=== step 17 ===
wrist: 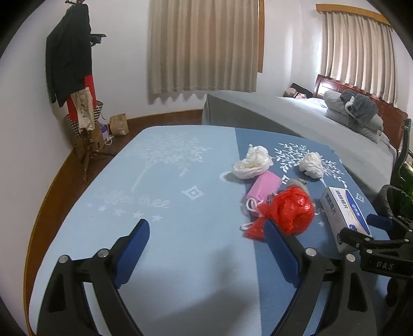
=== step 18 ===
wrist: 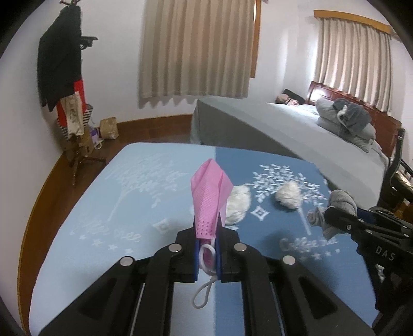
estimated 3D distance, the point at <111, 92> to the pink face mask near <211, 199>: 78.6 inches
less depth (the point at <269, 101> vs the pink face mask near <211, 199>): the pink face mask near <211, 199>
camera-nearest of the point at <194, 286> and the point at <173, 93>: the point at <194, 286>
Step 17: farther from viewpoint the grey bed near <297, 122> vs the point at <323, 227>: the grey bed near <297, 122>
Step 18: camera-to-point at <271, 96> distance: 94.1 inches
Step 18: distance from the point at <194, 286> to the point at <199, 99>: 64.9 inches
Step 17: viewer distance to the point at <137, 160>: 11.7 inches
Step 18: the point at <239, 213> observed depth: 9.1 inches
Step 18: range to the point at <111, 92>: 56.1 inches
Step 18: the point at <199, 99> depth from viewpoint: 59.6 inches
